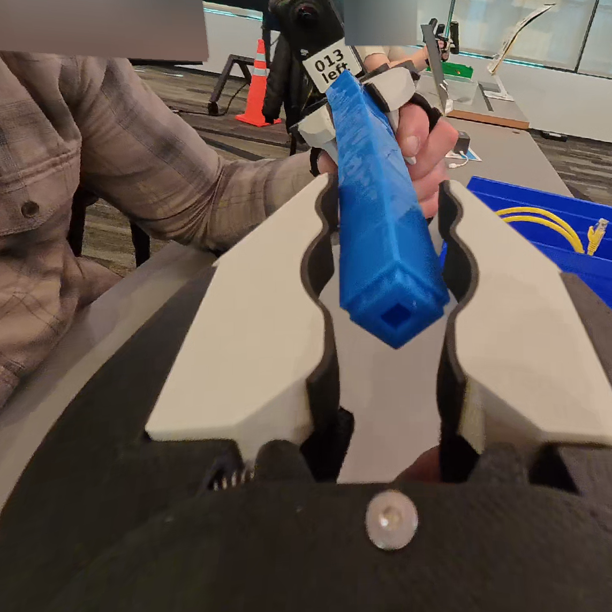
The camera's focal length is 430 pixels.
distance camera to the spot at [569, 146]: 159.1 in
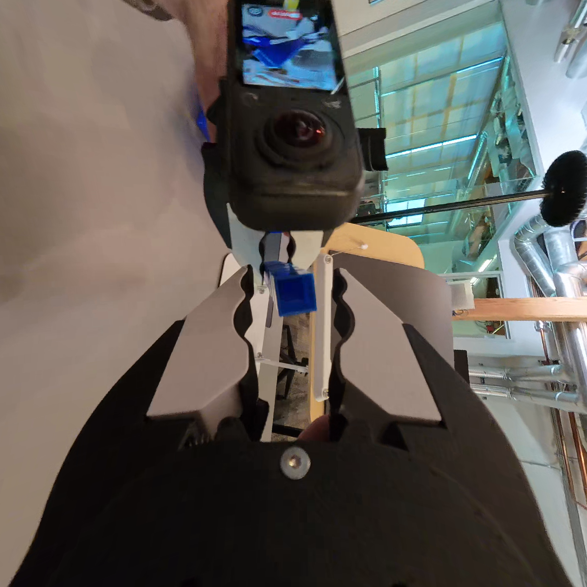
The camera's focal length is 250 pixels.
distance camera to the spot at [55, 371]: 8.2 in
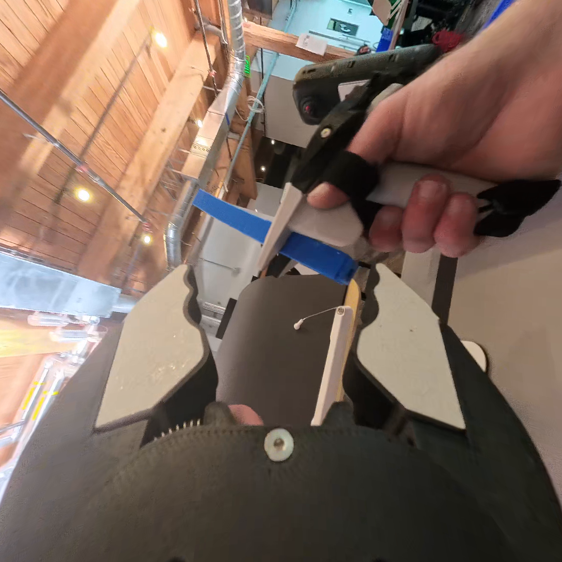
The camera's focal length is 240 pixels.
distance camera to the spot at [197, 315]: 3.9 in
